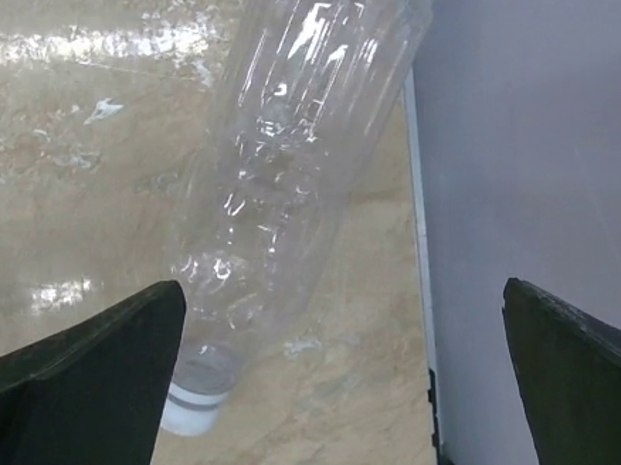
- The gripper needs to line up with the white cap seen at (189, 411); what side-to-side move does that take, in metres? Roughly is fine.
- Best guess: 0.06 metres left.
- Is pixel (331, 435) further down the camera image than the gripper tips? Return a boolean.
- True.
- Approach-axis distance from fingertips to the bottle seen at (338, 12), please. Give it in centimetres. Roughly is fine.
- About 9 centimetres along the axis.
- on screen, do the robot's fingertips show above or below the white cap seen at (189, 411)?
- In the image, the robot's fingertips are above the white cap seen at (189, 411).
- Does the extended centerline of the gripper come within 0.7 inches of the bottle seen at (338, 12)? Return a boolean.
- false
